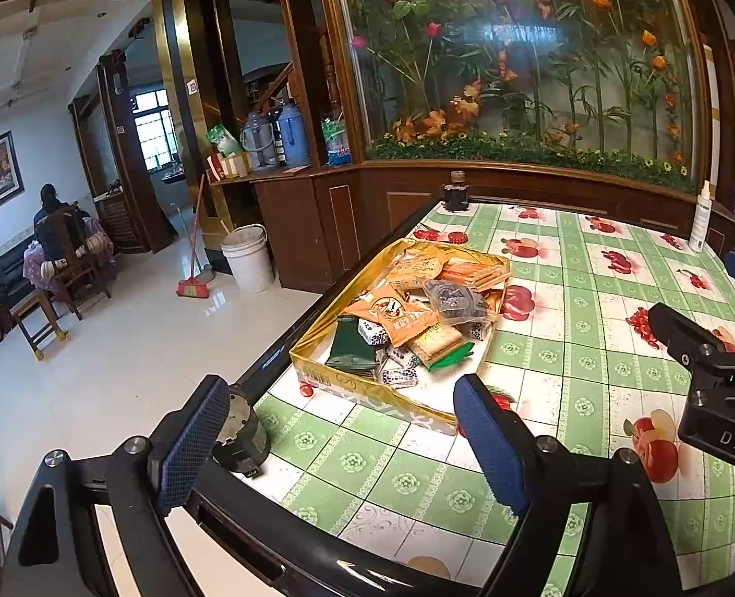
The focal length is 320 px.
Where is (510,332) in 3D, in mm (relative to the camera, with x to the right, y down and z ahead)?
(181, 44, 376)

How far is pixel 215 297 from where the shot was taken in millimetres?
2078

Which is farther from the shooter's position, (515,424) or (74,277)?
(74,277)

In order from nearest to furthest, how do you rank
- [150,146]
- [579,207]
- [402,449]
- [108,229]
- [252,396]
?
[402,449] < [252,396] < [579,207] < [108,229] < [150,146]

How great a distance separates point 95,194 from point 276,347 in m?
4.934

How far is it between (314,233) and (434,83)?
1.006m

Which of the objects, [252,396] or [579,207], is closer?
[252,396]

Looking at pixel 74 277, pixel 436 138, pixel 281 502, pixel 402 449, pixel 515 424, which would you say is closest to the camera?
pixel 515 424

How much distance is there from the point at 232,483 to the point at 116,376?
6.022 feet

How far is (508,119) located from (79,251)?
3365 mm

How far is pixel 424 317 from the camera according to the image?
0.347m

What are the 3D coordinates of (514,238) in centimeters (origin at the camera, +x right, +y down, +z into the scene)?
(29.8, -11.9, 59.5)

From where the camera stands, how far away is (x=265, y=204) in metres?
1.738

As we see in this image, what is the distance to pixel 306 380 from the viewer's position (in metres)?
0.343

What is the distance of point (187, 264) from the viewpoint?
2.668m

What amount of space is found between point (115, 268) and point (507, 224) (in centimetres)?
397.7

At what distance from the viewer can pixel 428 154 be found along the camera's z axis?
140.3 centimetres

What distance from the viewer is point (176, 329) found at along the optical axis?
1.800 metres

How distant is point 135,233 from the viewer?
309.8 cm

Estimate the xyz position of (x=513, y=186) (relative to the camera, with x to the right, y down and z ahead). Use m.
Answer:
(0.657, -0.488, 1.271)

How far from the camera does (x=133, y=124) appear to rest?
8.182 ft

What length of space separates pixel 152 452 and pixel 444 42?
1.601 meters

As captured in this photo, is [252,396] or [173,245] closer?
[252,396]
